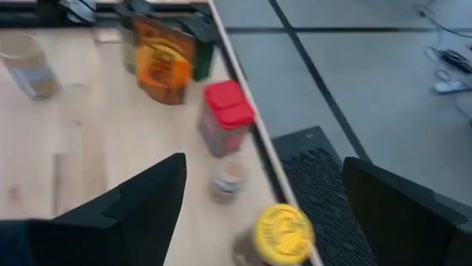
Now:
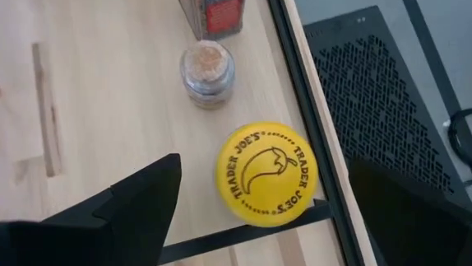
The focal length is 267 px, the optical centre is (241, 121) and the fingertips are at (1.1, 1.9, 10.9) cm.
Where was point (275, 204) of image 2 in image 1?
[292, 249]
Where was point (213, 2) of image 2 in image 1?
[232, 135]
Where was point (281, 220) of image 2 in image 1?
[297, 259]
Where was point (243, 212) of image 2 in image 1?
[276, 254]
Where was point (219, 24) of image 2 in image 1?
[231, 147]
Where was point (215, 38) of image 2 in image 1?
[226, 154]
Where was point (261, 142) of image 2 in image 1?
[282, 214]
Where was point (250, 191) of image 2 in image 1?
[279, 242]
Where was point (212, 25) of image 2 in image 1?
[227, 147]
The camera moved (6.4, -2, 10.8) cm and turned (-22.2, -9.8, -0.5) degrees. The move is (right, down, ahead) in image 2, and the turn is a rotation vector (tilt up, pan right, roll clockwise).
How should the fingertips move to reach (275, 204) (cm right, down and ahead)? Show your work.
Match in image 1: (292, 249)
Lens distortion: small
Corrected for the turn = (292, 249) rotated by (22.2, 9.8, 0.5) degrees = (333, 140)
Shift in y = 140 - 204 = -64 px
Pixels from centre = 140 - 121 = 19 px
Depth = (focal length * move down - pixels from centre * move ahead) / shift = (267 * (-2) - 19 * 10.8) / (-64) = (-534 - 205.2) / (-64) = -739.2 / (-64) = 11.6 cm
Right of the camera = (x - centre x) * depth / focal length = (275 - 241) * 11.6 / 267 = 1.5 cm
Down from the camera = (y - centre y) * depth / focal length = (204 - 121) * 11.6 / 267 = 3.6 cm
Offset = (right, down, depth) - fingertips = (1.5, 3.6, 11.6) - (1.1, 1.9, 10.9) = (0.4, 1.7, 0.7) cm
Would closing now pinch that exact spot? no
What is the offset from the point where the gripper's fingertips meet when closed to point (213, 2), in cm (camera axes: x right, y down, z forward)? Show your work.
Match in image 1: (232, 135)
Lens distortion: small
Corrected for the turn = (232, 135) rotated by (22.2, 9.8, 0.5) degrees = (280, 28)
Shift in x = 280 - 213 = 67 px
Pixels from centre = 280 - 241 = 39 px
Depth = (focal length * move right - pixels from centre * move ahead) / shift = (267 * 6.4 - 39 * 10.8) / 67 = (1708.8 - 421.2) / 67 = 1287.6 / 67 = 19.2 cm
Right of the camera = (x - centre x) * depth / focal length = (213 - 241) * 19.2 / 267 = -2.0 cm
Down from the camera = (y - centre y) * depth / focal length = (2 - 121) * 19.2 / 267 = -8.6 cm
Offset = (right, down, depth) - fingertips = (-2.0, -8.6, 19.2) - (1.1, 1.9, 10.9) = (-3.1, -10.5, 8.3) cm
Would closing now pinch that exact spot? no
